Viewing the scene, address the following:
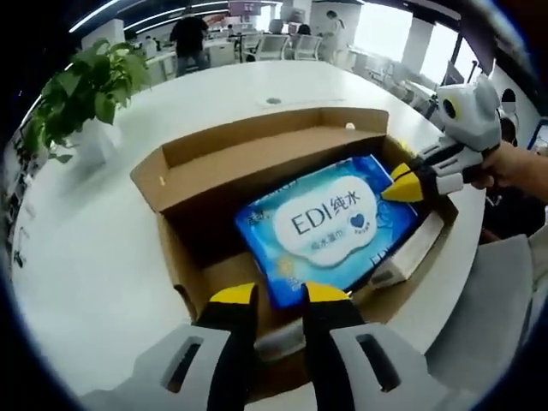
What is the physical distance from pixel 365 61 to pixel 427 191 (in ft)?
16.412

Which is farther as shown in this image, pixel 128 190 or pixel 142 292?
pixel 128 190

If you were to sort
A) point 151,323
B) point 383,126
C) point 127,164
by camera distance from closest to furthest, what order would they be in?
1. point 151,323
2. point 383,126
3. point 127,164

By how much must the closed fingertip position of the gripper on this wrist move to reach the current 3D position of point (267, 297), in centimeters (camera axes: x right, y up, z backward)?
(-1.1, -4.7, -4.7)

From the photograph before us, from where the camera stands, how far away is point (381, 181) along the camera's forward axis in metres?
0.181

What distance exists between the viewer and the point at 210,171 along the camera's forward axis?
176mm

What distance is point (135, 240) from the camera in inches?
7.44

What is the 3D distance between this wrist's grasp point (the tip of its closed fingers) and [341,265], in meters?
0.061

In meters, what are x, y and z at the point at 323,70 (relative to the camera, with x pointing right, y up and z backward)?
(0.218, 0.684, -0.723)

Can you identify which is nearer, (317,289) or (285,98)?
(317,289)

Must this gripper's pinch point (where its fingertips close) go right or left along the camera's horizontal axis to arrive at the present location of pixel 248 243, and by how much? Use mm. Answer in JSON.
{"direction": "left", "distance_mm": 25}

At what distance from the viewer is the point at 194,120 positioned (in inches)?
14.08

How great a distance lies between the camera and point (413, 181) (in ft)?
0.481

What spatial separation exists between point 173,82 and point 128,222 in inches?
28.71

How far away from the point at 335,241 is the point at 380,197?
0.248ft

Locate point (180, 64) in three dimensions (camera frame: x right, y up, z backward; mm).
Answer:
(-1376, 1913, -1629)

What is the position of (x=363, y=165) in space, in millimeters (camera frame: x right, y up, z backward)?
(96, 45, -192)

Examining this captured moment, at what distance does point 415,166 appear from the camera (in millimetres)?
158

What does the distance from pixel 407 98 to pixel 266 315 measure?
275.5 cm

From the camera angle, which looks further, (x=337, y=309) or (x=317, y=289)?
(x=317, y=289)

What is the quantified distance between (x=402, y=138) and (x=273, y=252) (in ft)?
1.562

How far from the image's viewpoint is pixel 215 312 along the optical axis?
0.219 ft

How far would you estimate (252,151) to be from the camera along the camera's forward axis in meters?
0.216

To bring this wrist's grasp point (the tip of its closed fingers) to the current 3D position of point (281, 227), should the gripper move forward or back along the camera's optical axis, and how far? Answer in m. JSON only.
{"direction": "forward", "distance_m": 0.036}

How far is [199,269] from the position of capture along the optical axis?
0.172 meters

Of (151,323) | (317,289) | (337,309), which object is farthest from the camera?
(151,323)

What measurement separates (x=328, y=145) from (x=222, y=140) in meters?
0.167
